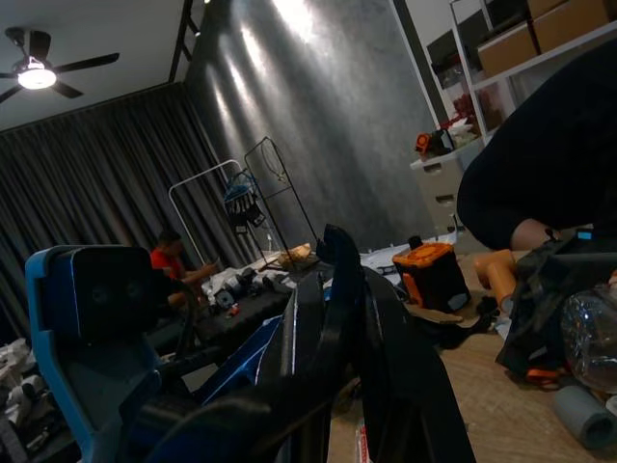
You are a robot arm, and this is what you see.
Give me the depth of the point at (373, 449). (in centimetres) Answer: The point at (373, 449) sits about 7.2 cm away.
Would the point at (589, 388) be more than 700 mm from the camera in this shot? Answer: no
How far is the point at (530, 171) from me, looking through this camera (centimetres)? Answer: I'd say 69.9 cm.
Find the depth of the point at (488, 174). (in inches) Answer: Approximately 30.4 in.
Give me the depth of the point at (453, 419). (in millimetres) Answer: Somewhere near 63 mm.
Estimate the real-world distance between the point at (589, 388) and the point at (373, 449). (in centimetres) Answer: Just about 30.7 cm.
